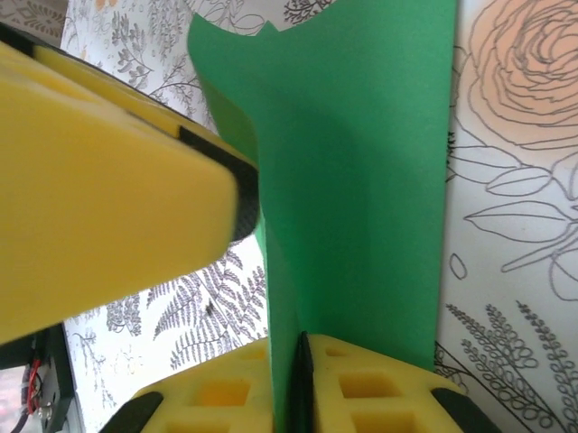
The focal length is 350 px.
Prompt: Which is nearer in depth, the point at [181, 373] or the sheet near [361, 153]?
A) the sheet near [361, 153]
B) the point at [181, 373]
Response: B

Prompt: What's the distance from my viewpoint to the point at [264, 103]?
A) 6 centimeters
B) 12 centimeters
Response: B

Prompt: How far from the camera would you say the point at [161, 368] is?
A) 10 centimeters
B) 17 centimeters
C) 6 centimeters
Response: B

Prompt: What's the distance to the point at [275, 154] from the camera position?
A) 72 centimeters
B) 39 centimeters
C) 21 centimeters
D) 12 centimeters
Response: D

